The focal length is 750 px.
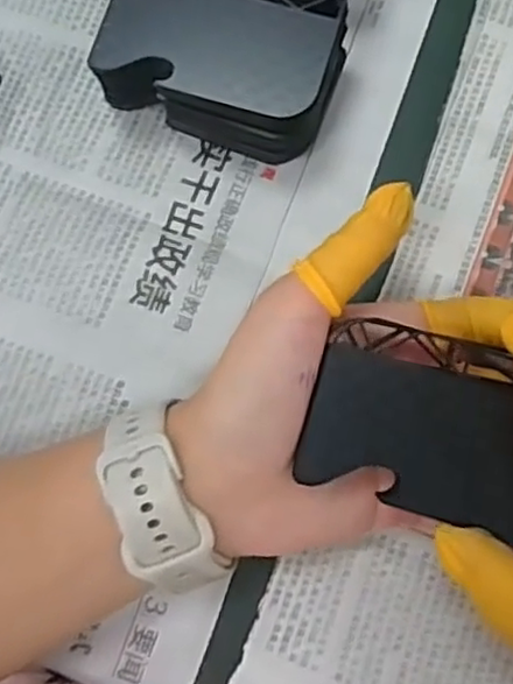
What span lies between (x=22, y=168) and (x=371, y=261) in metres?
0.165

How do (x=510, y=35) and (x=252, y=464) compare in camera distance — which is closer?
(x=252, y=464)

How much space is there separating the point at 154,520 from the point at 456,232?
15.5 cm

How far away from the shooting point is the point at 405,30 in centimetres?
30.7

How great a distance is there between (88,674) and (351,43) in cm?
26.9

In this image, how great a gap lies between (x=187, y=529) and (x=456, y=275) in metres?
0.139

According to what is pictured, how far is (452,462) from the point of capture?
23.8 cm

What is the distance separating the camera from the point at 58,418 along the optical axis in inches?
11.90

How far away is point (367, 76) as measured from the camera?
0.308 metres

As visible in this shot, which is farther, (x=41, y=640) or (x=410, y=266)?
(x=410, y=266)

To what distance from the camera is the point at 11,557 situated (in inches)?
9.82

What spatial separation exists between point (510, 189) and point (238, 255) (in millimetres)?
113

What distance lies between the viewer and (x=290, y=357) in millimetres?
229

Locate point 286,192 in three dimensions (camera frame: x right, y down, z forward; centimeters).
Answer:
(1.2, -6.2, 30.6)

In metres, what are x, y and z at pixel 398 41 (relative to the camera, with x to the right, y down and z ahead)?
(0.061, -0.130, 0.307)

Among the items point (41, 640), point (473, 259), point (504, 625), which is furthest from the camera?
point (473, 259)

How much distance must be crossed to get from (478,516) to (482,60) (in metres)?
0.183

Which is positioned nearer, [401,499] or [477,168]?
[401,499]

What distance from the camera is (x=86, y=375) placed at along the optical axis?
11.89 inches

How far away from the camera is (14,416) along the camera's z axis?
0.305 metres

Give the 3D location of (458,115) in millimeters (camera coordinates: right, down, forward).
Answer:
(84, -94, 295)

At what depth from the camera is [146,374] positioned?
11.81 inches

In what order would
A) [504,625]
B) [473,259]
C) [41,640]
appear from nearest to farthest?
1. [504,625]
2. [41,640]
3. [473,259]
